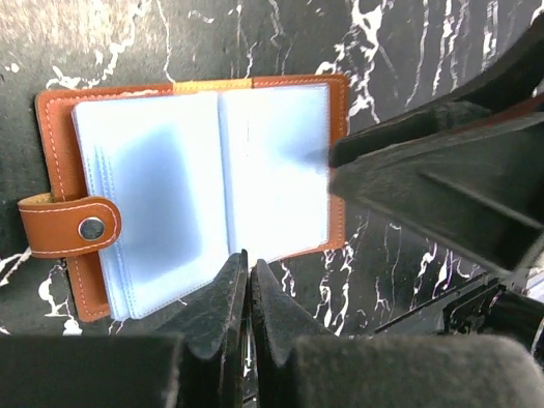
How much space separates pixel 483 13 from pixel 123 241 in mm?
338

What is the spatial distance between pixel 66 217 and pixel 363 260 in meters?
0.227

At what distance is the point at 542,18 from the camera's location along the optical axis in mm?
190

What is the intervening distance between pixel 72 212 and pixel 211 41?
105 millimetres

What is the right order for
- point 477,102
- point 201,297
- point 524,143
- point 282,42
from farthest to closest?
point 282,42 → point 477,102 → point 524,143 → point 201,297

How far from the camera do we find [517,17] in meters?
0.378

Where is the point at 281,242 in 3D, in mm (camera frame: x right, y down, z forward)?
(5, 22, 231)

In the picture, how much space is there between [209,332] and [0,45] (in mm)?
136

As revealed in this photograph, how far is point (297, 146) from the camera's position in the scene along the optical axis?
0.221 metres

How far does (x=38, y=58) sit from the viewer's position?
15.1cm

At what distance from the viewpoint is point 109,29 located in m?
0.165

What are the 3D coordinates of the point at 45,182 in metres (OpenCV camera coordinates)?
(-0.093, -0.009, 0.162)

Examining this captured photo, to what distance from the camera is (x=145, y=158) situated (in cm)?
16.8

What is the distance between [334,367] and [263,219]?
0.188 m

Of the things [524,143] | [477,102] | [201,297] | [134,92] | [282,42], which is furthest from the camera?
[282,42]

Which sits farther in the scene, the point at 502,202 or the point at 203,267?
the point at 203,267

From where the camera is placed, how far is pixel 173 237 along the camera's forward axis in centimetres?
18.5

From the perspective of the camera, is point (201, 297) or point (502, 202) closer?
point (201, 297)

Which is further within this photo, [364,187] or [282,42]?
[282,42]

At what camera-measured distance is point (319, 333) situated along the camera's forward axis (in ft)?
0.257

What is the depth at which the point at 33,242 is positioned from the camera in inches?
5.80

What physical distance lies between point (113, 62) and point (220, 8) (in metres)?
0.059

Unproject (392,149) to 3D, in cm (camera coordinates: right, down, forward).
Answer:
(4.8, -2.2, 16.5)
